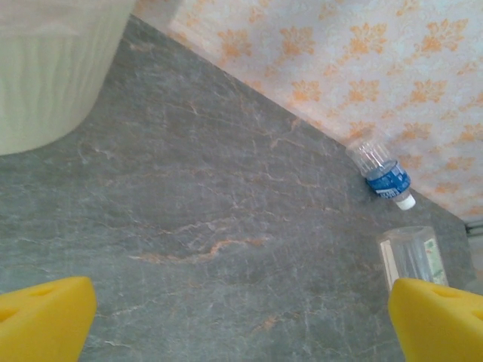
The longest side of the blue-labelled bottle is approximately 0.162 m.
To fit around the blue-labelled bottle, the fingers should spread 0.064 m.
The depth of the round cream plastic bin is 0.205 m.
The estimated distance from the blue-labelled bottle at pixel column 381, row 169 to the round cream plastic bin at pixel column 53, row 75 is 0.509 m.
